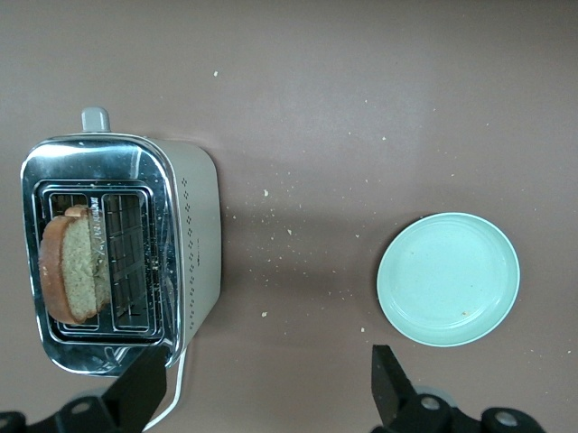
If the gripper must move toward the bread slice at (73,263), should it shift left or right in the camera image?
left
A curtain is raised over the photo from its bottom edge. Which of the bread slice at (73,263) or the toaster at (149,189) gets covered first?
the bread slice
With the gripper at the image centre, which of its sides is more likely to bump the toaster at (149,189), right or left?
left
